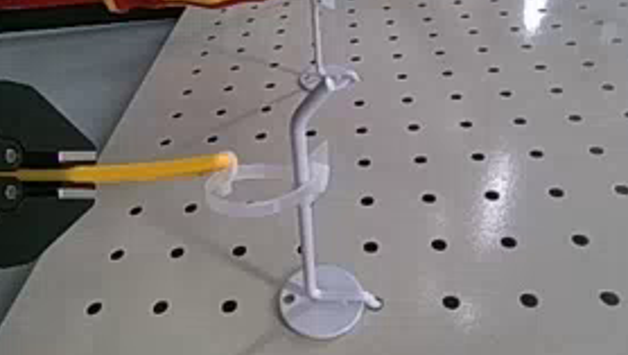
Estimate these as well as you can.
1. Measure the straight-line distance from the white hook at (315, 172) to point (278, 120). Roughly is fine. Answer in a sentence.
The actual distance between the white hook at (315, 172) and point (278, 120) is close to 15 centimetres.
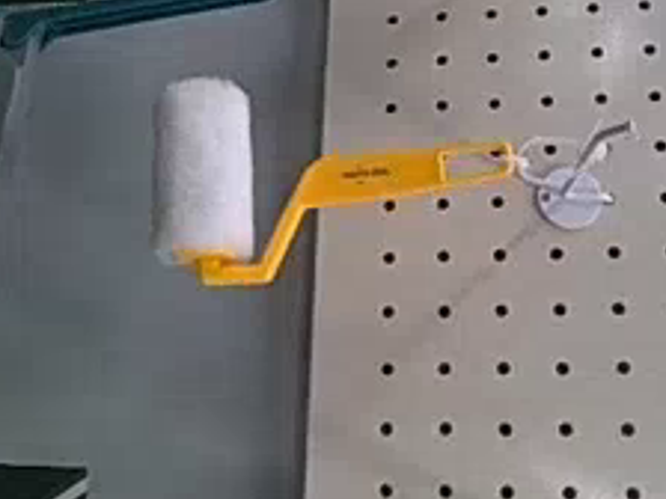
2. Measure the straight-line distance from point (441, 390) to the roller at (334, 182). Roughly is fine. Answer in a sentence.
The actual distance between point (441, 390) and the roller at (334, 182) is close to 12 centimetres.
